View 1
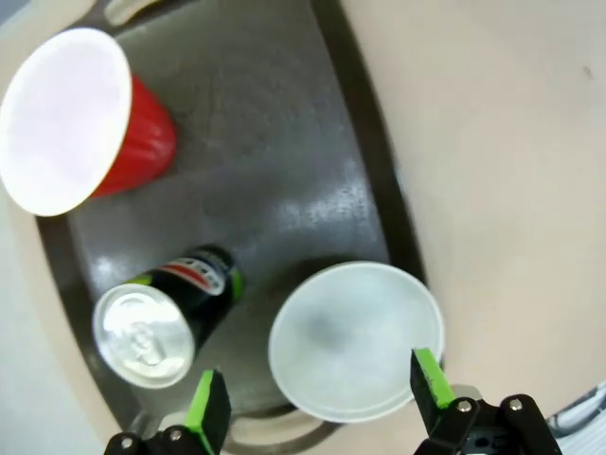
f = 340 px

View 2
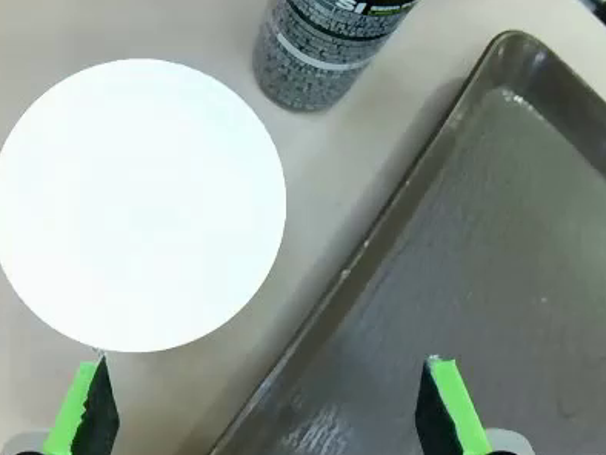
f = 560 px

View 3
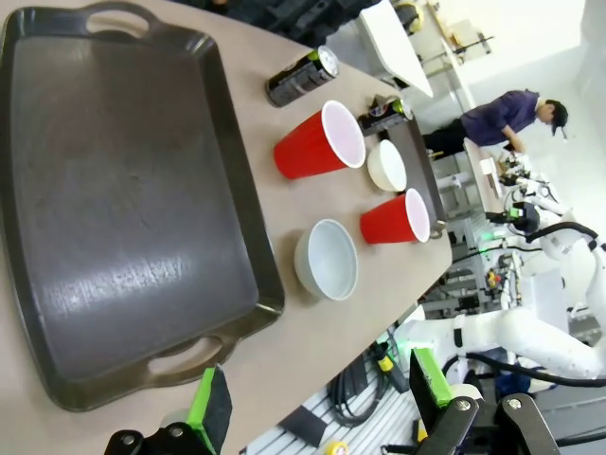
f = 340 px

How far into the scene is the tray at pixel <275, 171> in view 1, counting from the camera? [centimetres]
24.4

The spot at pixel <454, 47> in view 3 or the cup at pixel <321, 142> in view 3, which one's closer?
cup at pixel <321, 142> in view 3

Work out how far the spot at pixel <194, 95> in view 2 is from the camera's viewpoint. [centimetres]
21.1

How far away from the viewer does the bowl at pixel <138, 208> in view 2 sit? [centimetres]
20.8

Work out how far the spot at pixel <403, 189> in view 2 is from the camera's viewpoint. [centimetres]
24.6

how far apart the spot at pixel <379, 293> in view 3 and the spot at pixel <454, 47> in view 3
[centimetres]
330.9

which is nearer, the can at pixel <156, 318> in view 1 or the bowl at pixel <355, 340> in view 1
can

